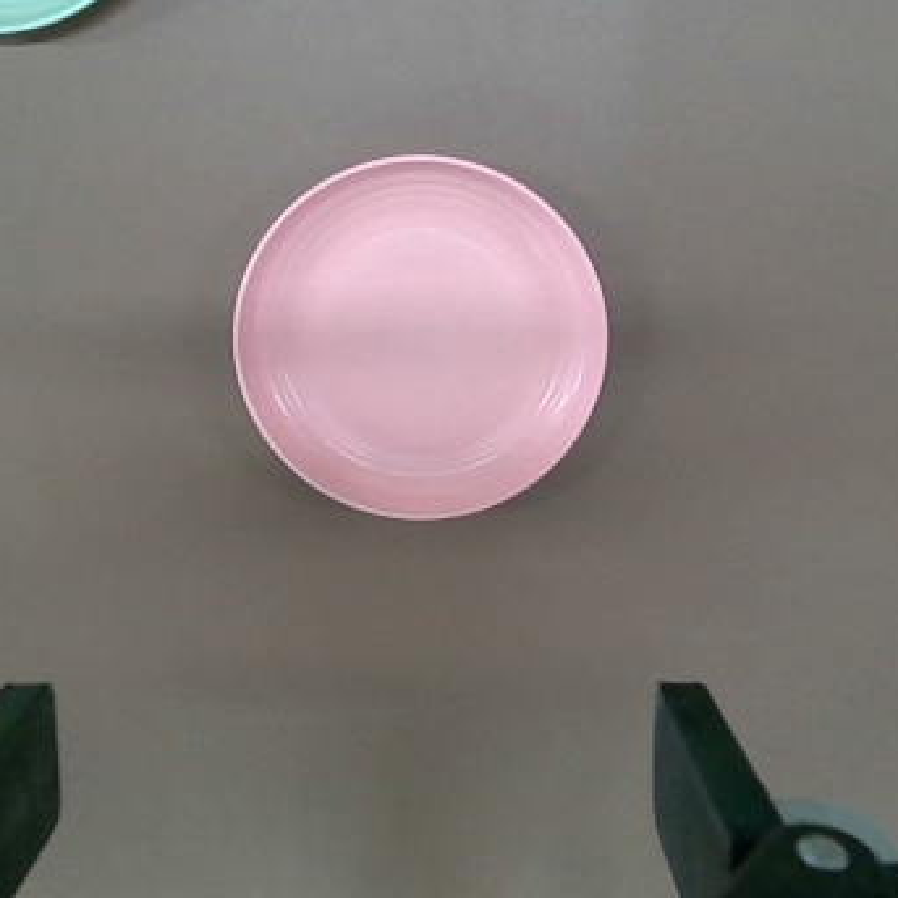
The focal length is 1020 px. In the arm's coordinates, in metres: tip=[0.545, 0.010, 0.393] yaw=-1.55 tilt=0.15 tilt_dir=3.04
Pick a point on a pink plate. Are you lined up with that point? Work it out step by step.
Pink plate: pixel (422, 305)
Spot straight below the gripper: (415, 267)
Offset right in the picture ≈ 0.004 m
Offset up in the picture ≈ -0.021 m
Picture right, in the arm's axes = (cos(yaw), sin(yaw)) = (cos(-1.55), sin(-1.55)) = (0.021, -1.000)
Picture up, in the arm's axes = (-sin(yaw), cos(yaw)) = (1.000, 0.021)
Move = offset right · picture right + offset up · picture up = 0.004 · (0.021, -1.000) + (-0.021) · (1.000, 0.021) = (-0.021, -0.004) m
Target = tip + move = (0.545, 0.010) + (-0.021, -0.004) = (0.524, 0.006) m
Distance to move = √((-0.021)² + (-0.004)²) = 0.021 m
Lined up (within 0.02 m)? 0.021 ≥ 0.02, so no
